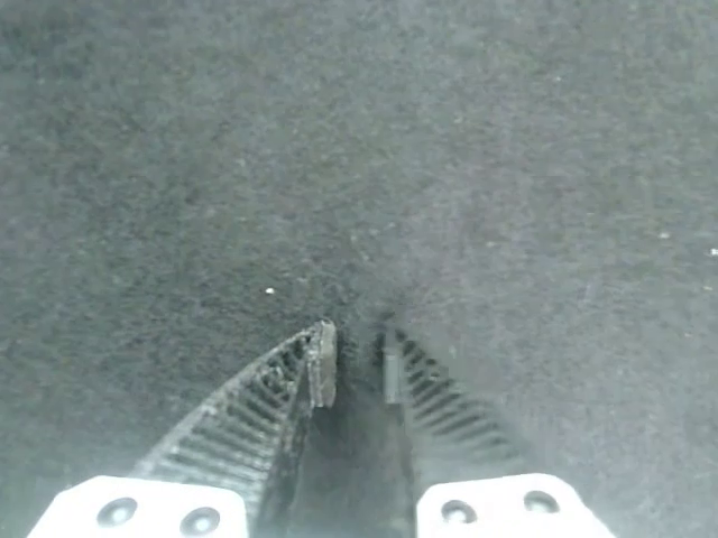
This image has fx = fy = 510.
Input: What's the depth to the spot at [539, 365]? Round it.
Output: It's roughly 15 cm from the lens.
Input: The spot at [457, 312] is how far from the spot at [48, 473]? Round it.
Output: Around 13 cm.
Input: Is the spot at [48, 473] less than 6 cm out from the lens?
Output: No
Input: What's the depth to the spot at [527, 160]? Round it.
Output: The depth is 15 cm.
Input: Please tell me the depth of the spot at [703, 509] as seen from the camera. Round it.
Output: Roughly 14 cm.
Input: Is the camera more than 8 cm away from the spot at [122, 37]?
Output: Yes
